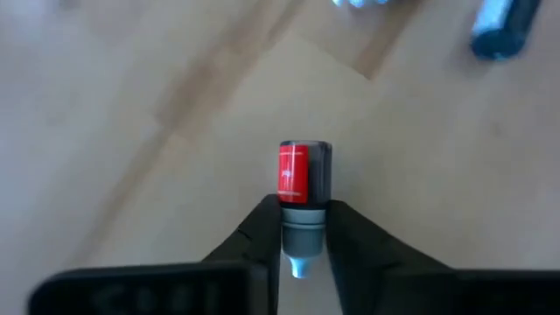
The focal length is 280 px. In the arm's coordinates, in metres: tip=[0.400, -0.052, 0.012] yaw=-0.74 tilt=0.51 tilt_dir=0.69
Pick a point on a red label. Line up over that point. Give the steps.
Red label: pixel (304, 173)
Spot straight below the gripper: (308, 211)
Gap right in the picture ≈ -0.004 m
Gap up in the picture ≈ 0.013 m
Picture right, in the arm's axes = (cos(yaw), sin(yaw)) = (cos(-0.74), sin(-0.74)) = (0.738, -0.674)
Picture up, in the arm's axes = (-sin(yaw), cos(yaw)) = (0.674, 0.738)
Move = gap right × picture right + gap up × picture up = -0.004 × (0.738, -0.674) + 0.013 × (0.674, 0.738) = (0.006, 0.012) m
Goal = tip + move = (0.400, -0.052) + (0.006, 0.012) = (0.406, -0.040) m
Distance to move = √(0.006² + 0.012²) = 0.013 m
Already lined up (within 0.02 m)? 0.013 < 0.02, so yes
